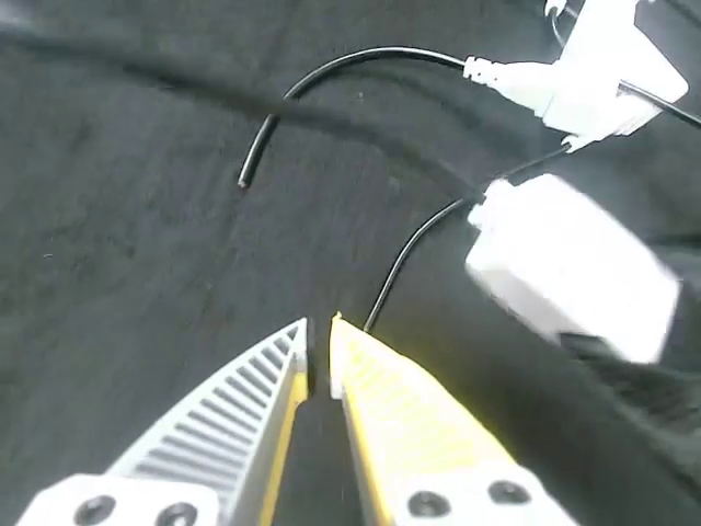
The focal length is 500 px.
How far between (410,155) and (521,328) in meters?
0.088

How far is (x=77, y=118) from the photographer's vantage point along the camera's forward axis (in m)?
0.194

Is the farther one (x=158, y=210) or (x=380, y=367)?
(x=158, y=210)

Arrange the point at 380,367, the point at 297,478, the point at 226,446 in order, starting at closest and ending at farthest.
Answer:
the point at 226,446 → the point at 380,367 → the point at 297,478

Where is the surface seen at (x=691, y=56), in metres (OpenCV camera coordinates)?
(0.191, -0.108, 0.267)

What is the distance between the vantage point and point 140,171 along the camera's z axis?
0.636 ft

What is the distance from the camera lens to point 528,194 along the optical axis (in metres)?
0.131

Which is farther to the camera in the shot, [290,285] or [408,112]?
[408,112]

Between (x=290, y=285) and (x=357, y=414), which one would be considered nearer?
(x=357, y=414)

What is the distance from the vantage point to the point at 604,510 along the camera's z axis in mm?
197

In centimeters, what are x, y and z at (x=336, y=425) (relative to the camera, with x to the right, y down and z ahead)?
(-0.1, 6.2, 18.5)

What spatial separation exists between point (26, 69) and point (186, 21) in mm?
66

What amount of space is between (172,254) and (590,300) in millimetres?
141

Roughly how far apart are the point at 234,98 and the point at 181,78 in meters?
0.023

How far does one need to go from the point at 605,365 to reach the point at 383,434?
60mm

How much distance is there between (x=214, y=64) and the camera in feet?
0.692

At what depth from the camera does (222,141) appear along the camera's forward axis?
8.01 inches

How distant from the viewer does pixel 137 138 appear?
19.7cm

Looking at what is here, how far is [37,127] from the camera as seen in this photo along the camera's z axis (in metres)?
0.190

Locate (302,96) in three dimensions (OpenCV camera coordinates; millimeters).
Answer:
(-16, -69, 215)

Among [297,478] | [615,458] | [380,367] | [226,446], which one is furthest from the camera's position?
[615,458]

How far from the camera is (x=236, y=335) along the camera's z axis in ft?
0.608

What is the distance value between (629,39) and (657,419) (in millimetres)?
188
